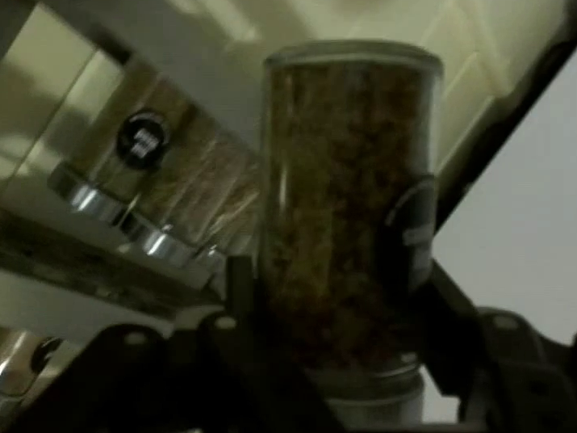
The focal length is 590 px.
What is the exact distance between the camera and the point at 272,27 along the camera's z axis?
403mm

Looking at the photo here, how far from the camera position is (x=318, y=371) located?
0.458 feet

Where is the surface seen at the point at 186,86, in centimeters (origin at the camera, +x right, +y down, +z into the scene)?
(-4.6, -5.9, 26.5)

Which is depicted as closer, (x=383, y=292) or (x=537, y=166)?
(x=383, y=292)

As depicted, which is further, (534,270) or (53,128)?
(534,270)

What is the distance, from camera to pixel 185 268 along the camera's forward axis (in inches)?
17.76

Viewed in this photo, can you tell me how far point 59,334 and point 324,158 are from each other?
0.645ft

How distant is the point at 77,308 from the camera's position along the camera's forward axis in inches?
11.00

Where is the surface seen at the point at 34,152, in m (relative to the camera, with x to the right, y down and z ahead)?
(-0.141, -0.036, 0.317)

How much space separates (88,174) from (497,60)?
1.479 feet

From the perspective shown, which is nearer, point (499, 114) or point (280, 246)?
point (280, 246)

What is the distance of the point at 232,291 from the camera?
141 millimetres

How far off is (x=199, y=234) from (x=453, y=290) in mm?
209

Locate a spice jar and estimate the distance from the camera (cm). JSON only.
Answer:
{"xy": [344, 170], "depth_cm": 13.6}

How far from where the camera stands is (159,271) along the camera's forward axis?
0.433m

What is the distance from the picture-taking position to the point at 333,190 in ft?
0.449

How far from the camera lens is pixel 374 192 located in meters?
0.137

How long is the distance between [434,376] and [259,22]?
302mm
